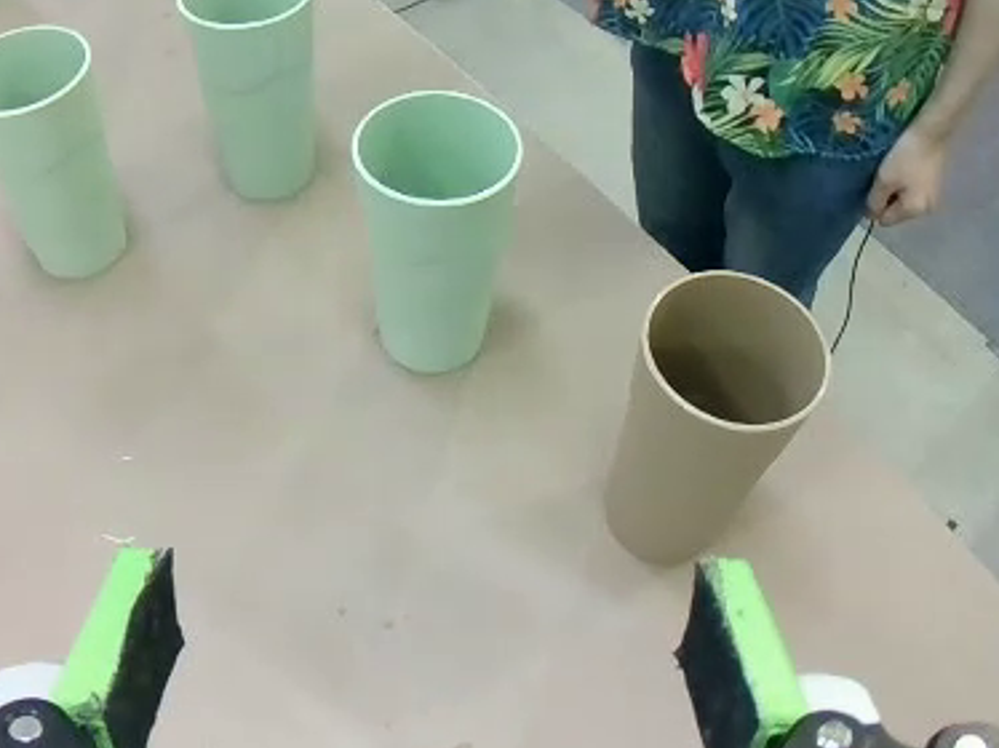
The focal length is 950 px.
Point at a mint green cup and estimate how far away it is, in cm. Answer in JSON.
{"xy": [436, 156], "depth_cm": 53.3}
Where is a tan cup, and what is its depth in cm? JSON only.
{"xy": [733, 361], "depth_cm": 44.7}
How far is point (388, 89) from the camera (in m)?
0.762
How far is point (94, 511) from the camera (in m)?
0.525
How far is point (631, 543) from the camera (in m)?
0.491
